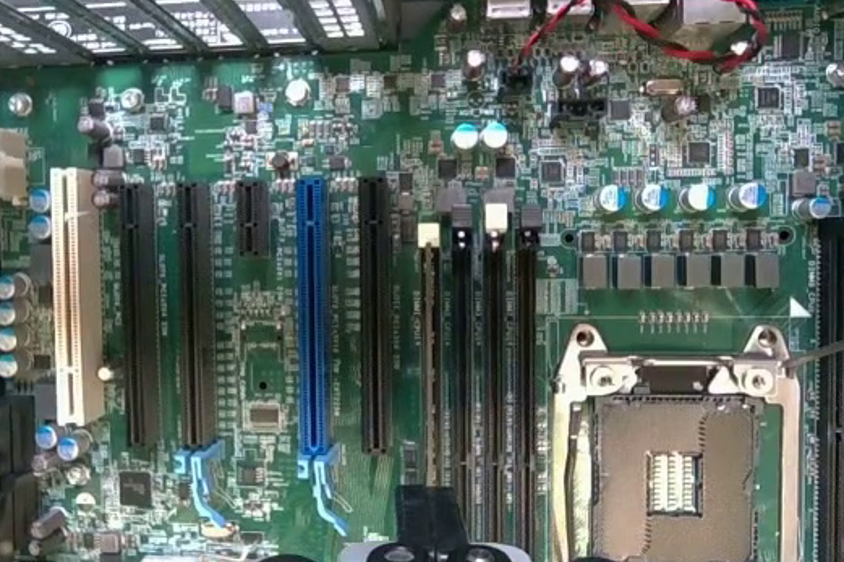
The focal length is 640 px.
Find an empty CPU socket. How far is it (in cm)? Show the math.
Position in the image: (671, 476)
Edge pixels: (597, 481), (747, 487)
Apparent size = sqrt((747 - 597)^2 + (487 - 481)^2) = 150 px
Actual size: about 4.7 cm
Distance from the camera = focal length * actual size / apparent size = 640 * 4.7 / 150 = 20.1 cm
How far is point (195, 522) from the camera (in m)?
0.225
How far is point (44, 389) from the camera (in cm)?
22.4
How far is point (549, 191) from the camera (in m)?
0.208
